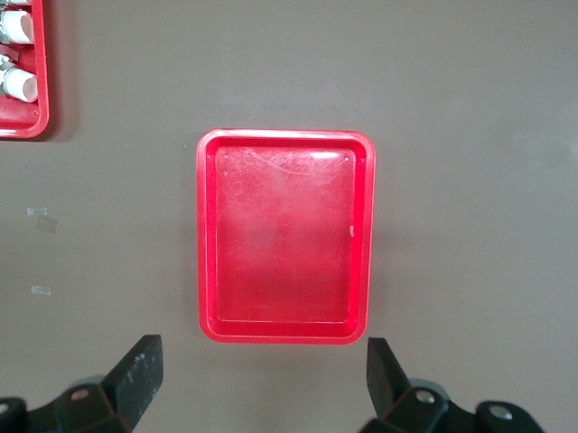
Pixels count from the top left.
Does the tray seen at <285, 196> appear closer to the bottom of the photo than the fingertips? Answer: No.
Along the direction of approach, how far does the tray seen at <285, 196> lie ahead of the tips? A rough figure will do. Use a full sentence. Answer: The approach depth from the fingertips to the tray seen at <285, 196> is about 16 in.
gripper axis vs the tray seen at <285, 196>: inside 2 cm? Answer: no
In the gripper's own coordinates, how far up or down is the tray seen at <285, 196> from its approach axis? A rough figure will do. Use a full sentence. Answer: The up/down offset of the tray seen at <285, 196> from the tool axis, in gripper coordinates, is 2 in up.
